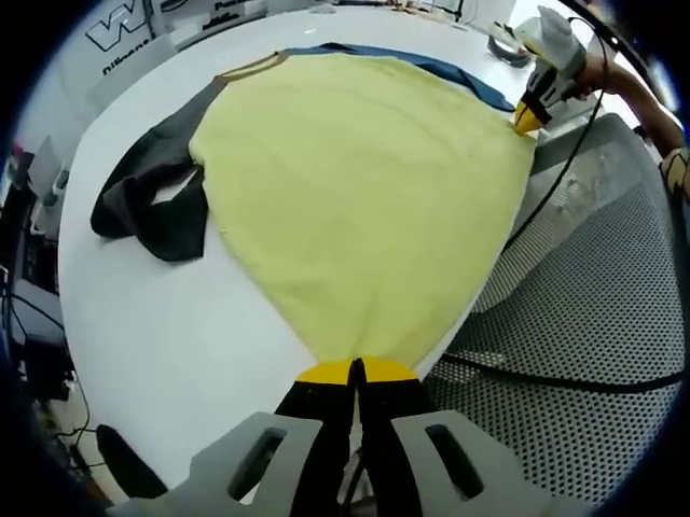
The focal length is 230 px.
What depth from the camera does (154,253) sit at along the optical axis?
12.6 cm

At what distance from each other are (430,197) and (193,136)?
0.818 feet

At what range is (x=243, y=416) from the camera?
0.106 m

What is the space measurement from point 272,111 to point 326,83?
83 millimetres

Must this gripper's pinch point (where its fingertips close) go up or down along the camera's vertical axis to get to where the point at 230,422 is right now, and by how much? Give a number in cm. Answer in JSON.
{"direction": "down", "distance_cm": 5.5}

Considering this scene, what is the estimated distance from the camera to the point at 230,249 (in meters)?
0.141

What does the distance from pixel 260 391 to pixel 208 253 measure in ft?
0.325

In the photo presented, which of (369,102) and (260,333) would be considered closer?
(260,333)

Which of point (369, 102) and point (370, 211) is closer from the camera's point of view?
point (370, 211)

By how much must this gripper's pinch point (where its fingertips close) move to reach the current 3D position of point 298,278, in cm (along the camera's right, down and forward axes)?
(-2.9, -3.8, 1.3)

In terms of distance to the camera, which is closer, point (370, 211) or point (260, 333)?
point (260, 333)

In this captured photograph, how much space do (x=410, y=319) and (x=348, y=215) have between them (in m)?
0.079

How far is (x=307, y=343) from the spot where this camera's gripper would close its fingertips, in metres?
0.022

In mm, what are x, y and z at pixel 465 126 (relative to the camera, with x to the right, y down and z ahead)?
(131, -150, 205)

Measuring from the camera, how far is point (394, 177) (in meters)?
0.168

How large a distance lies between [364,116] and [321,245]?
0.469 feet

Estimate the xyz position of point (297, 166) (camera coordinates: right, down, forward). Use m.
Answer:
(-0.042, -0.072, 0.166)

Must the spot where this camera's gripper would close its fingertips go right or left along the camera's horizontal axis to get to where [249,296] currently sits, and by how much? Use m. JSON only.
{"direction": "left", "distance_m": 0.060}

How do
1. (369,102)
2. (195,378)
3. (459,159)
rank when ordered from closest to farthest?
(195,378), (459,159), (369,102)

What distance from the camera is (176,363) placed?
0.112 meters

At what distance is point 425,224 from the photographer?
0.156m

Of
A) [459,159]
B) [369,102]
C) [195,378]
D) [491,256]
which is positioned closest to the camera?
[195,378]

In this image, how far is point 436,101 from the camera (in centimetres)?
21.8

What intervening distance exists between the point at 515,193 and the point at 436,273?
136 millimetres

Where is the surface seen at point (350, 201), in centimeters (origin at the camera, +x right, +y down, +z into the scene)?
(0.1, -4.0, 15.7)

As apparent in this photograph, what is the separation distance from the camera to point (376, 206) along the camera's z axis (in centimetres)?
15.8

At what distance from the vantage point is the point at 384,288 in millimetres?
139
